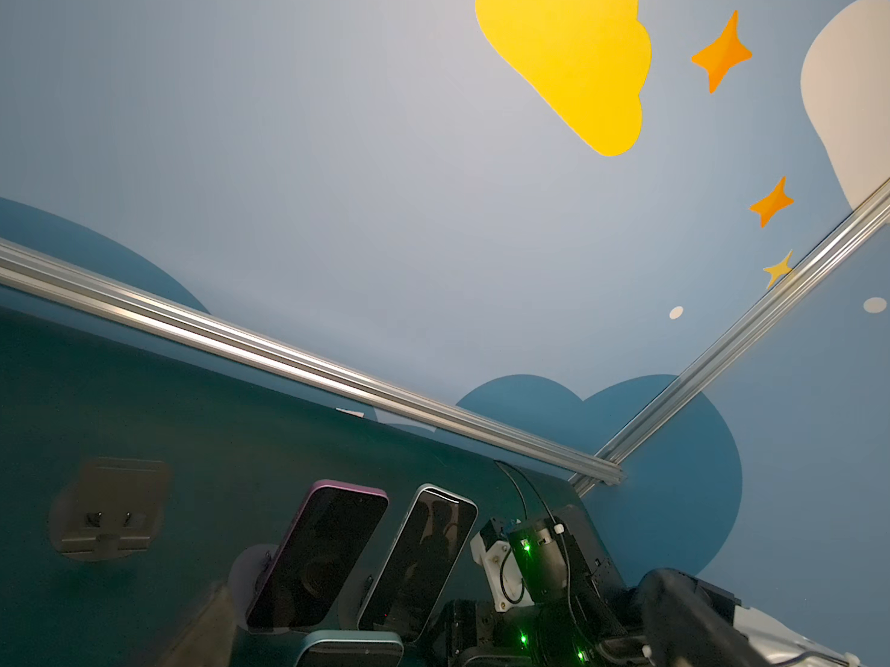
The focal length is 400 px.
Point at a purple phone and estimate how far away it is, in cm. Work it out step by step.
Position in the image: (342, 510)
Edges: (275, 628), (356, 485)
Apparent size = √((356 - 275)² + (628 - 485)²) = 164 px
True size ≈ 14.3 cm
Depth = focal length × true size / apparent size = 400 × 14.3 / 164 = 34.9 cm
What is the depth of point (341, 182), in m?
0.451
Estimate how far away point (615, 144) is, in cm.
49.6
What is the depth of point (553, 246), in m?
0.566
